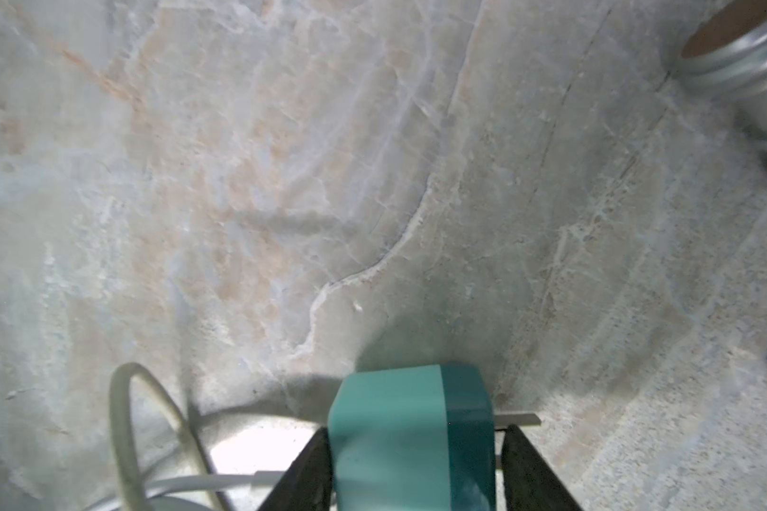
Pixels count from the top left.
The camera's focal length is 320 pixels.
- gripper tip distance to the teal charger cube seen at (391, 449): 0.013 meters.
